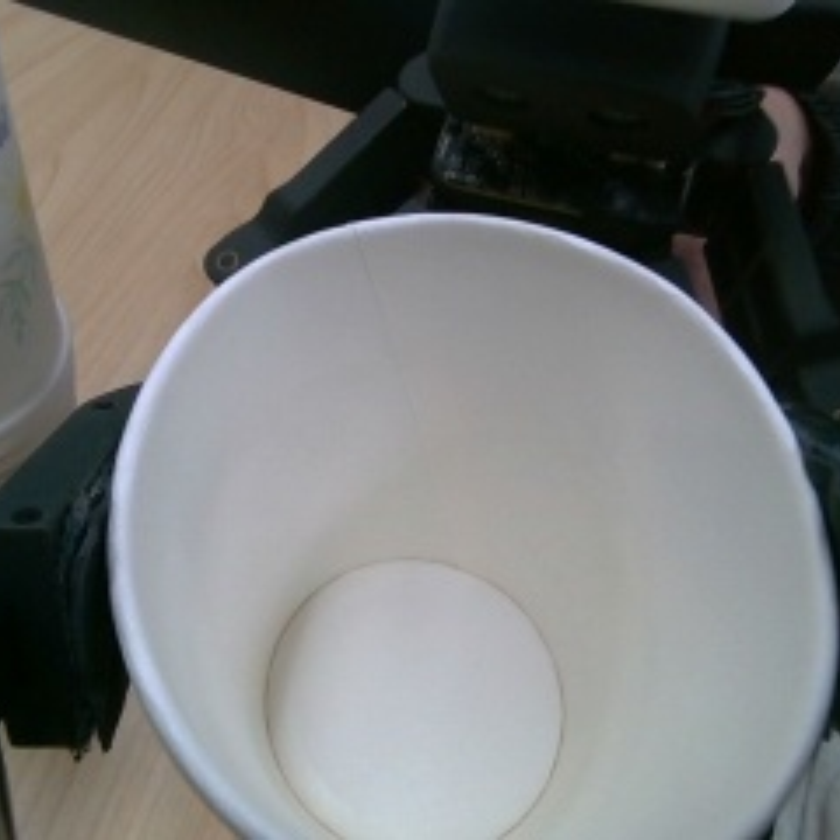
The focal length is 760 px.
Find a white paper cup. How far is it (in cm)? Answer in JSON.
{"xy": [470, 575], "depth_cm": 14.2}
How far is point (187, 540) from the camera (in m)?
0.087
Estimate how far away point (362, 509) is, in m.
0.130
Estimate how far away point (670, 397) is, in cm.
9.0
